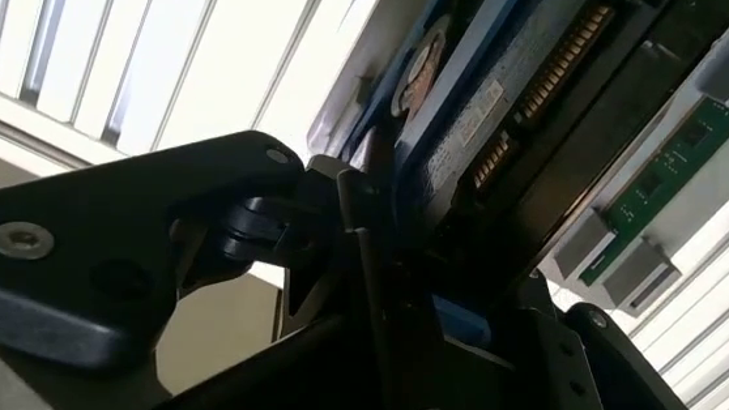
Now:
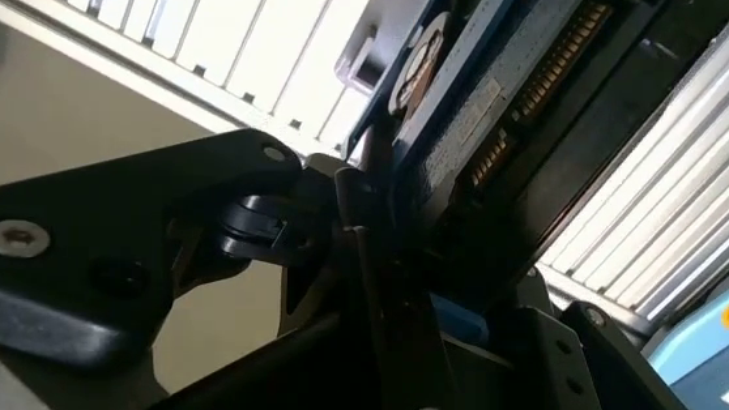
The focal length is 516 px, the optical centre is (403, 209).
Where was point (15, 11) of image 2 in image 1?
out of view
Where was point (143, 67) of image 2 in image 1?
[27, 132]
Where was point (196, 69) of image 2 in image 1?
[106, 136]
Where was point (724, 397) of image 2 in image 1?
out of view
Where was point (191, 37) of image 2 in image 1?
[93, 91]
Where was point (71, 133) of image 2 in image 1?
hidden
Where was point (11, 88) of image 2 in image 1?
out of view
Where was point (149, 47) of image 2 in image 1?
[33, 105]
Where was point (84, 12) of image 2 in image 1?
out of view
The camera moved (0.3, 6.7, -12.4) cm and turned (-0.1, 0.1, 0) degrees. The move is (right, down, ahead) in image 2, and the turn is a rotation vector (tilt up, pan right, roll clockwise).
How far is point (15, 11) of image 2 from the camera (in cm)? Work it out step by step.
In image 1: out of view, so can't triangulate
Depth: about 36.2 cm
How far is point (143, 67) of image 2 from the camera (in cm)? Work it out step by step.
In image 1: (27, 132)
Lens distortion: small
Corrected for the turn = (27, 132) rotated by (0.1, -0.1, 0) degrees = (26, 131)
Parallax in x = 26 - 143 = -117 px
Pixels from centre = 26 - 403 = -377 px
Depth = (focal length * move right - pixels from centre * move ahead) / parallax = (516 * 0.3 - (-377) * (-12.4)) / (-117) = (154.8 - 4674.8) / (-117) = -4520 / (-117) = 38.6 cm
